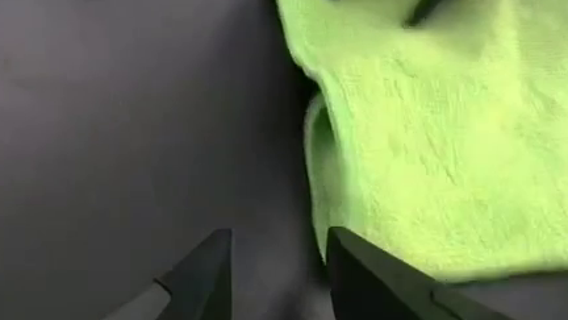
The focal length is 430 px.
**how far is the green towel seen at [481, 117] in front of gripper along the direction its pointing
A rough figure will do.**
Around 0.06 meters

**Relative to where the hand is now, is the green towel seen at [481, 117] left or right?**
Right

